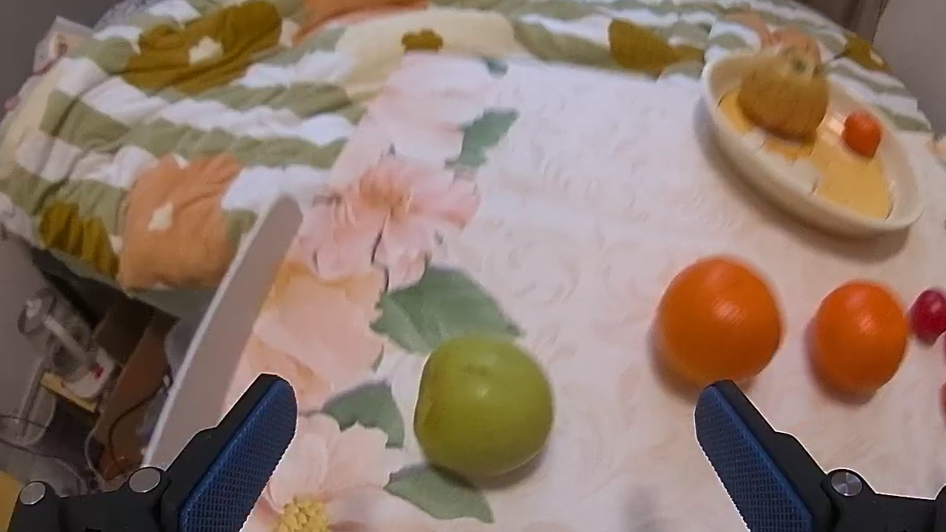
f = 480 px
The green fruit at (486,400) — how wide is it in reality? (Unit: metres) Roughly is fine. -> Around 0.05 metres, I'd say.
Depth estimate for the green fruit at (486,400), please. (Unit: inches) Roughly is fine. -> Depth: 6 inches.
